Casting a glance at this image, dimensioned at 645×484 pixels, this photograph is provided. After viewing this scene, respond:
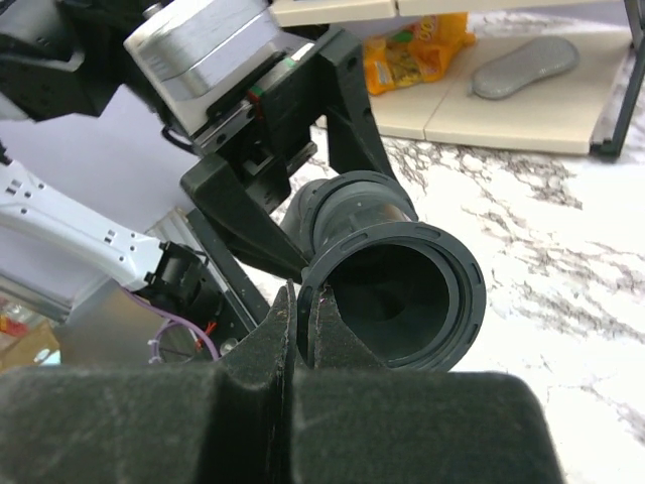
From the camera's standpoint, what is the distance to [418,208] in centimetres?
58.7

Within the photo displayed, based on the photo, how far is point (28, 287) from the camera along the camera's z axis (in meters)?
0.722

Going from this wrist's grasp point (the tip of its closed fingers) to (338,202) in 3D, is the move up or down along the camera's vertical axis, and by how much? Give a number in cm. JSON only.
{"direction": "up", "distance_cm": 4.1}

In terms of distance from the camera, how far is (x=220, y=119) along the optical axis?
189 millimetres

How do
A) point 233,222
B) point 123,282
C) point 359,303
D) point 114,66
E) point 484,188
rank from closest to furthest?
1. point 359,303
2. point 233,222
3. point 114,66
4. point 123,282
5. point 484,188

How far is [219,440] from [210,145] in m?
0.166

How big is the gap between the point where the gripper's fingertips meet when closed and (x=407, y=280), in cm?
4.4

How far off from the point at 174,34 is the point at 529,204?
0.509m

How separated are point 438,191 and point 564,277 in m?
0.210

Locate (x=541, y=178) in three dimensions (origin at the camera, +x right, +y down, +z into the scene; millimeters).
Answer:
(294, -88, 533)

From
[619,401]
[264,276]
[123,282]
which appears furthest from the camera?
[264,276]

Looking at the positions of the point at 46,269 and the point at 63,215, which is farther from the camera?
the point at 46,269

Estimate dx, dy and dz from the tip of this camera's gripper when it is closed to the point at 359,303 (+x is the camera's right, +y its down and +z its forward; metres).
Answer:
(0.021, 0.006, 0.023)

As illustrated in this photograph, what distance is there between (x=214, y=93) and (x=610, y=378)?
0.438 meters

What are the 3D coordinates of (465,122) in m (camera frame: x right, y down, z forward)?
(0.215, -0.186, 0.604)

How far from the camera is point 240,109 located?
7.51 inches

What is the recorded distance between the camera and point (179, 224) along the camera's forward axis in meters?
0.791

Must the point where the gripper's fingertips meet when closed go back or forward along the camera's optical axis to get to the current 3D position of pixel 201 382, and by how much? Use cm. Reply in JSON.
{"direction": "back", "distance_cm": 11.4}

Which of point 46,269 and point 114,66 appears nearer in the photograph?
point 114,66

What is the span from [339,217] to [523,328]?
34.4 cm

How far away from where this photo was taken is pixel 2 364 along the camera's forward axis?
0.686 meters

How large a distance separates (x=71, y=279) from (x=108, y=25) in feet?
2.324

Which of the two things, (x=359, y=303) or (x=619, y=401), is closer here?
(x=359, y=303)

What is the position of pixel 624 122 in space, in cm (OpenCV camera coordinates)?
(36.7, -14.9, 47.9)

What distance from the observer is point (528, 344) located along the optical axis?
0.430m

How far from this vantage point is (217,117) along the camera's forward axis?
0.188 metres

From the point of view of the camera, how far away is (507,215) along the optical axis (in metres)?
0.524
